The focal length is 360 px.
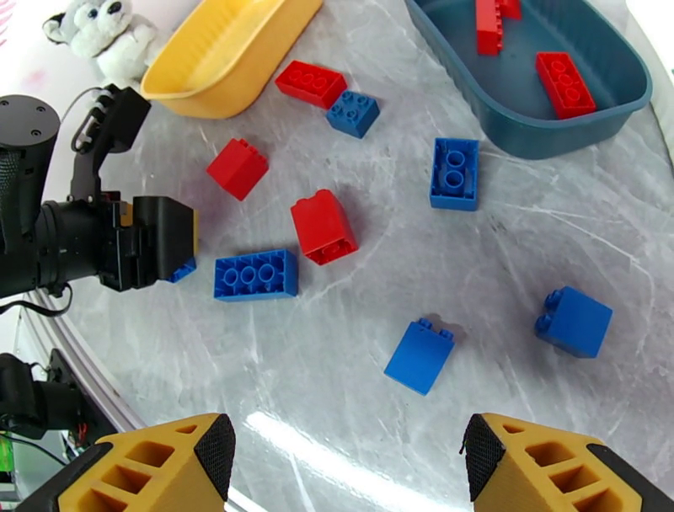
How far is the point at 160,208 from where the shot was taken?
0.22m

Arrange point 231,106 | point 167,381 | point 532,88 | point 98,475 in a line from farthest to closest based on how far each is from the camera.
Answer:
1. point 231,106
2. point 167,381
3. point 532,88
4. point 98,475

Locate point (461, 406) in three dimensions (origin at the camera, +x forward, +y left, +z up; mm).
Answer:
(210, -76, -97)

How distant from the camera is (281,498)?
0.741 ft

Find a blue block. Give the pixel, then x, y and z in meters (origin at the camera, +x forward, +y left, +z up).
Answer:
(419, 358), at (0.213, -0.046, -0.062)

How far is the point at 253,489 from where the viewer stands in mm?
234

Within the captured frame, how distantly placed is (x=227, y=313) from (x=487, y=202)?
22.1 centimetres

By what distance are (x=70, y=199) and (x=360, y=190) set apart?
23.4cm

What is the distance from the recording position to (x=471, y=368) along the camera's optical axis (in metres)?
0.21

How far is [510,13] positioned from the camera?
26.5 centimetres

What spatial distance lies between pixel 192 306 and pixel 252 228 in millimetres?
89

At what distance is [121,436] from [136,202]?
193mm

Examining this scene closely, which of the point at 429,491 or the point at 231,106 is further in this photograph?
the point at 231,106

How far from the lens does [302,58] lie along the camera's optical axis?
1.098ft

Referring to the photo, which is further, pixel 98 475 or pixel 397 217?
pixel 397 217

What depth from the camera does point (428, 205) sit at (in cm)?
25.3

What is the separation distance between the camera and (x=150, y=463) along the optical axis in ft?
0.21

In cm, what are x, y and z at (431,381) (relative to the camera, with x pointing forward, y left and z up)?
(20.7, -5.3, -7.6)
